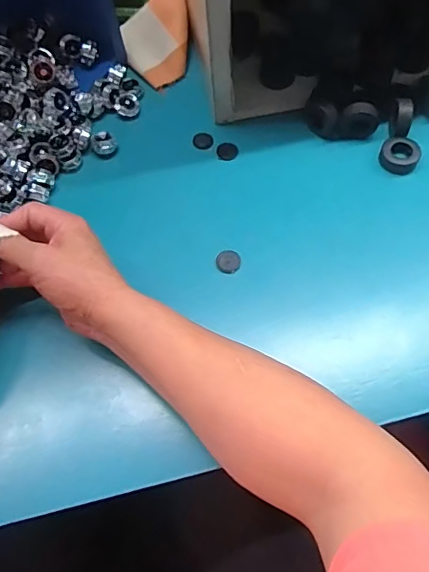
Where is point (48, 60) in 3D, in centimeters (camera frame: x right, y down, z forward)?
(-17.3, -23.7, 50.6)

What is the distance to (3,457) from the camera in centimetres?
40.9

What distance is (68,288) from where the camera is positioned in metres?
0.348

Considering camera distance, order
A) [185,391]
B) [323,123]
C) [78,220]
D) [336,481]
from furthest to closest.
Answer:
[323,123] > [78,220] > [185,391] > [336,481]

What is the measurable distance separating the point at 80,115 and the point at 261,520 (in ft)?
1.474

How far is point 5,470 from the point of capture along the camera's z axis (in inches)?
16.02

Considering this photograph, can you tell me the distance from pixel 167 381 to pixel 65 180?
25.9 cm

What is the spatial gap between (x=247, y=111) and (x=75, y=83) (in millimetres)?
188

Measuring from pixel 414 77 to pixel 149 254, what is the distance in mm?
339

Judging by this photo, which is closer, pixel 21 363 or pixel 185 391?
pixel 185 391

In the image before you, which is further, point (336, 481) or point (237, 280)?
point (237, 280)

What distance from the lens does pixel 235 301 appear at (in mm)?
533

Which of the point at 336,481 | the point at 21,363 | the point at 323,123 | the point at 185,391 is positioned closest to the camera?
the point at 336,481

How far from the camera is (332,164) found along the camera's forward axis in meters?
0.506

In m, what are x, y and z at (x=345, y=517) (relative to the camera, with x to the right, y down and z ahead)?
(0.073, 0.128, 0.276)

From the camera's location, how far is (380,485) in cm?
27.2

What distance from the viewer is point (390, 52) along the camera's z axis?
50.6cm

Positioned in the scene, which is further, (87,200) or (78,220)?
(87,200)

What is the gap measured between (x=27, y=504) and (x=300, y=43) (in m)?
0.498

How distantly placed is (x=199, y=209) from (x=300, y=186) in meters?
0.110

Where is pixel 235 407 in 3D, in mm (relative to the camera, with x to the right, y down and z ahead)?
(14, 78, 318)

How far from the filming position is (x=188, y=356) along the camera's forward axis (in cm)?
33.4

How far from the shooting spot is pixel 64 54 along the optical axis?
53.2 centimetres
